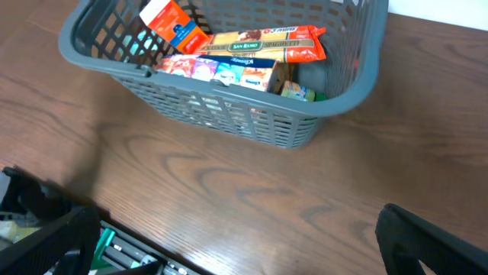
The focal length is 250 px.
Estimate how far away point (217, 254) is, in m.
0.480
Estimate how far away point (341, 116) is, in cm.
54.9
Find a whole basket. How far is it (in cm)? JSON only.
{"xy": [273, 119], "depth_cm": 35.2}
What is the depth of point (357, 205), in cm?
47.6
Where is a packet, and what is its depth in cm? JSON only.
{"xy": [288, 44], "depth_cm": 47.5}
